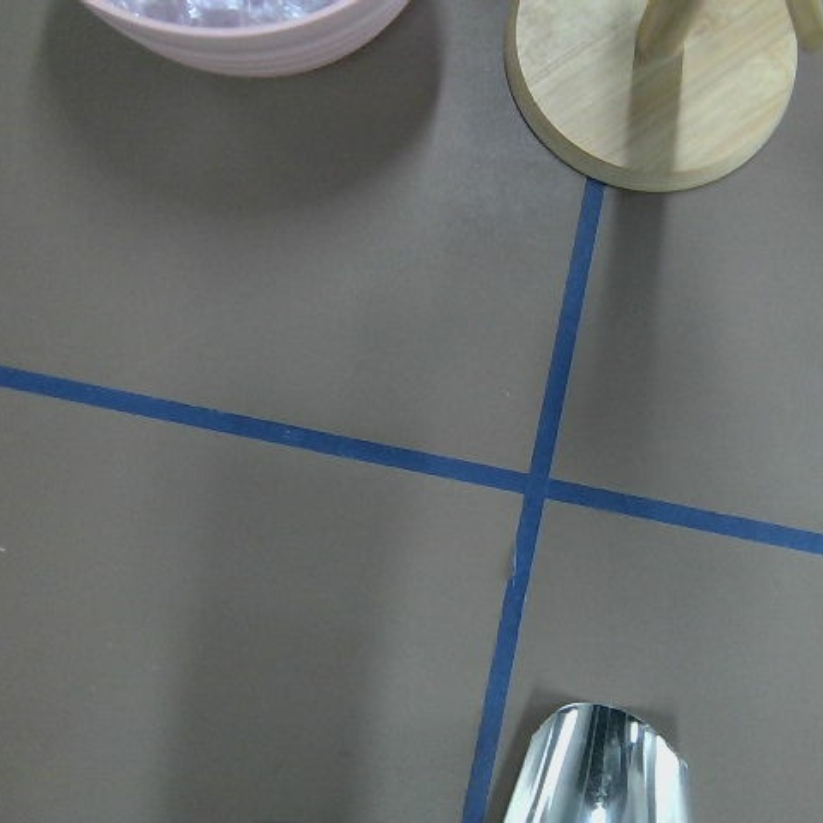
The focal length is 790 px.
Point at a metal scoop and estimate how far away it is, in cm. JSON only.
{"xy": [599, 765], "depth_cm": 35.6}
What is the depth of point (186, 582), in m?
0.372
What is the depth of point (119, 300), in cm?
38.7
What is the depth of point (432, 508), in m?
0.380
